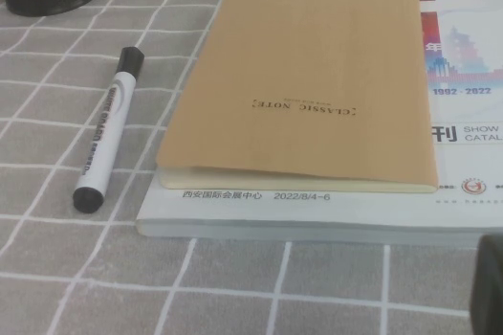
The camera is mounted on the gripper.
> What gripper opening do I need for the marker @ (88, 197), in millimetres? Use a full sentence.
Side to side, the width of the marker @ (88, 197) is about 15 mm.
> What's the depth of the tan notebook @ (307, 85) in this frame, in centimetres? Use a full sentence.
The range from the camera to the tan notebook @ (307, 85) is 34.2 cm.
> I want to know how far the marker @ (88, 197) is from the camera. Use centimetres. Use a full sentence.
The estimated depth of the marker @ (88, 197) from the camera is 30.9 cm.
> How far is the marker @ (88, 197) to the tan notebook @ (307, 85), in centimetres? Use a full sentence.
The straight-line distance between the marker @ (88, 197) and the tan notebook @ (307, 85) is 13.8 cm.
